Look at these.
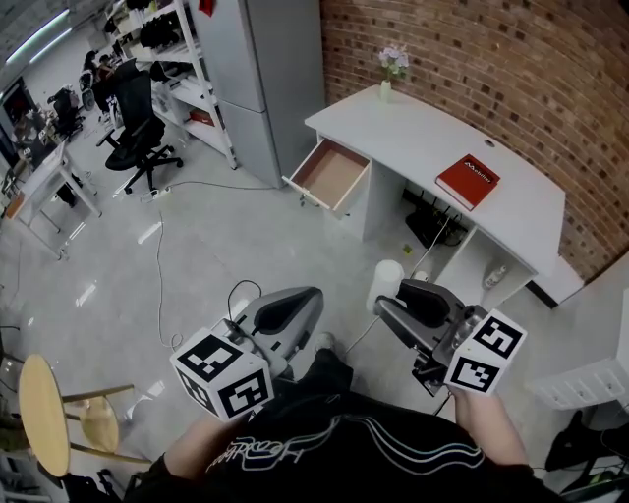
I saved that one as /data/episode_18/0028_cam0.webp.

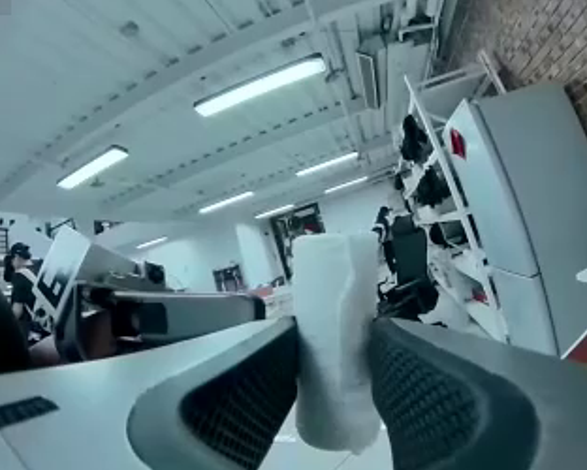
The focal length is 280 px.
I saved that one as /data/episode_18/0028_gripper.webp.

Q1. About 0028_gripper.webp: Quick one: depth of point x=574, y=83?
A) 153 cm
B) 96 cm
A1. B)

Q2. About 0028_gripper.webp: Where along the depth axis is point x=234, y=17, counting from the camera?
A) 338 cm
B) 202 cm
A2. B)

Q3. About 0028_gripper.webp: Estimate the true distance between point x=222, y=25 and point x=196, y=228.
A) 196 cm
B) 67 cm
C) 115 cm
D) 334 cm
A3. D)

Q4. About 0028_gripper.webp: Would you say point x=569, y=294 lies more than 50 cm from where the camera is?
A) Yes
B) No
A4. A)

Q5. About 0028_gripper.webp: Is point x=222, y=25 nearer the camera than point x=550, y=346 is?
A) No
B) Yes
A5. A)

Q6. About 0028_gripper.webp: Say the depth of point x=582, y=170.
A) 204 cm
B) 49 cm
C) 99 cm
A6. C)

